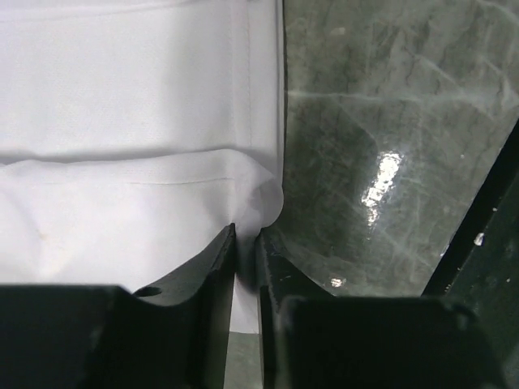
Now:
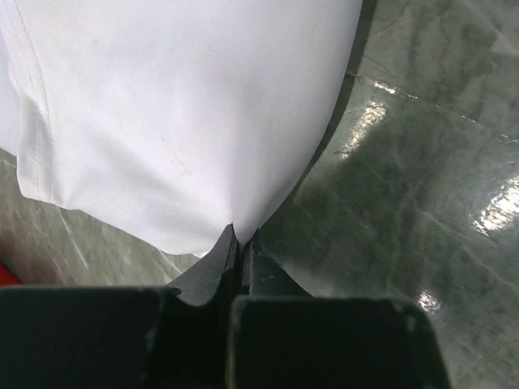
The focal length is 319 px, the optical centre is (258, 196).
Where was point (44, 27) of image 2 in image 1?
out of view
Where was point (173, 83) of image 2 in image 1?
out of view
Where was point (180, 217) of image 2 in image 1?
out of view
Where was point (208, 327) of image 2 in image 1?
on the gripper
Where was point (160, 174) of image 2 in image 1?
out of view
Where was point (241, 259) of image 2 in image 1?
on the gripper
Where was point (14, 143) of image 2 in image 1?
out of view
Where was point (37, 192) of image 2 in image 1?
out of view
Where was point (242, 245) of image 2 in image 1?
on the gripper
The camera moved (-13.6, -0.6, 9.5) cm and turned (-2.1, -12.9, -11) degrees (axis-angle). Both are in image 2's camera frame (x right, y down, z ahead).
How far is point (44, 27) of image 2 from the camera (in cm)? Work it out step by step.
In image 1: out of view, so can't triangulate
Depth by eye ≈ 17.8 cm
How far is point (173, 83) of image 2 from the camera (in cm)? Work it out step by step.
In image 1: out of view, so can't triangulate
Depth by eye ≈ 14.6 cm
